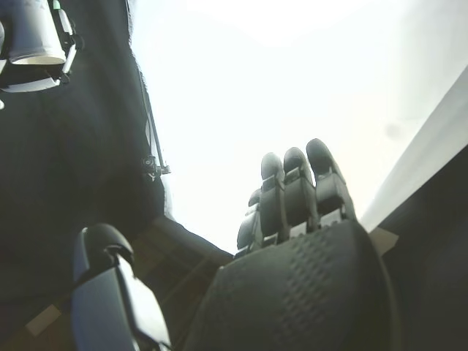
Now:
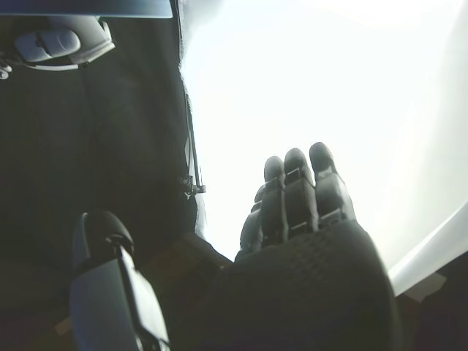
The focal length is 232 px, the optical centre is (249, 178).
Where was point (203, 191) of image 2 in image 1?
[168, 171]
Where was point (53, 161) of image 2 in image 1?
out of view
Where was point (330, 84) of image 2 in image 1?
[278, 55]
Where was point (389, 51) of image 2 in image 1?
[326, 22]
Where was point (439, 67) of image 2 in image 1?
[368, 37]
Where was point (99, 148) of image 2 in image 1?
[50, 134]
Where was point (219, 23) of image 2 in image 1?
out of view
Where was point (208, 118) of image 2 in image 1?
[164, 95]
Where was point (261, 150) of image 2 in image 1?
[220, 124]
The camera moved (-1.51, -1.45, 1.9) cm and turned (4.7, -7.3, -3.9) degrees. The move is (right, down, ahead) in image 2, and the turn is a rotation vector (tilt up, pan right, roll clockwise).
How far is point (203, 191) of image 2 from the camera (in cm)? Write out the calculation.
Match in image 1: (168, 171)
Lens distortion: small
Without the rotation = (168, 171) rotated by (-4.7, 7.3, 3.9) degrees = (200, 186)
Disparity in y = 186 − 191 = -5 px, too small to triangulate
Depth by eye ≈ 59.6 cm
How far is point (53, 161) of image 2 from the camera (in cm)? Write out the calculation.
Match in image 1: out of view, so can't triangulate
Depth by eye ≈ 57.2 cm
